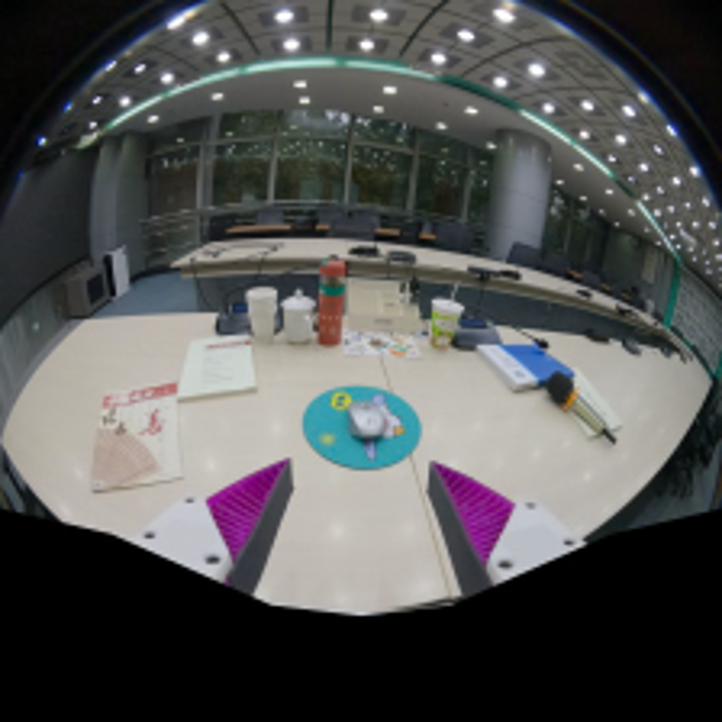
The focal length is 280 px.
Looking through the camera, the spot at pixel (224,372) is about 0.589 metres away.
From where the picture was taken, the spot at pixel (230,159) is about 3.762 metres away.
Of the spot at pixel (378,198) and the spot at pixel (549,443), the one with the larger depth is the spot at pixel (378,198).
Of the spot at pixel (433,552) and the spot at pixel (146,398), nearest the camera position is the spot at pixel (433,552).
The spot at pixel (549,443) and the spot at pixel (146,398) are 0.891 metres apart.
